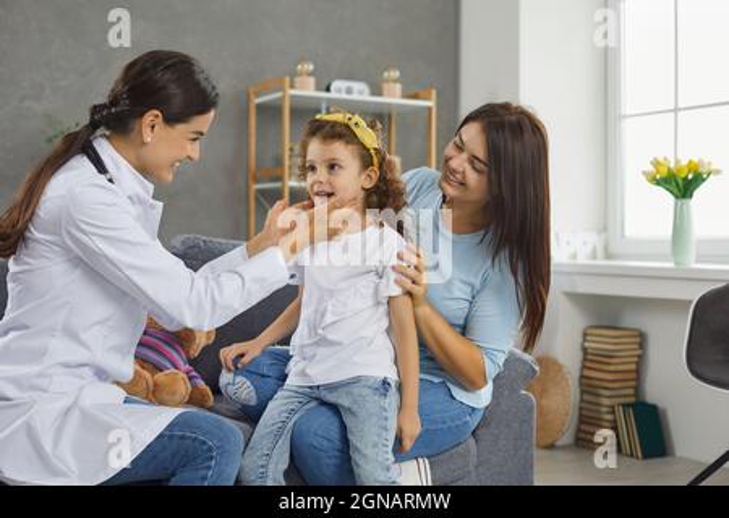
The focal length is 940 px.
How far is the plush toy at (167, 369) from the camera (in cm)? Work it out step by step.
Edge pixels: (121, 387), (209, 387)
Physical size: about 21.2 cm
Apparent size = 209 - 121 = 88 px
Depth = focal length * physical size / apparent size = 940 * 21.2 / 88 = 226.5 cm
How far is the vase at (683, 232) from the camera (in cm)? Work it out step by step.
Edge pixels: (683, 198), (682, 266)
Physical size: about 26.1 cm
Apparent size = sqrt((683 - 682)^2 + (266 - 198)^2) = 68 px
Depth = focal length * physical size / apparent size = 940 * 26.1 / 68 = 360.8 cm
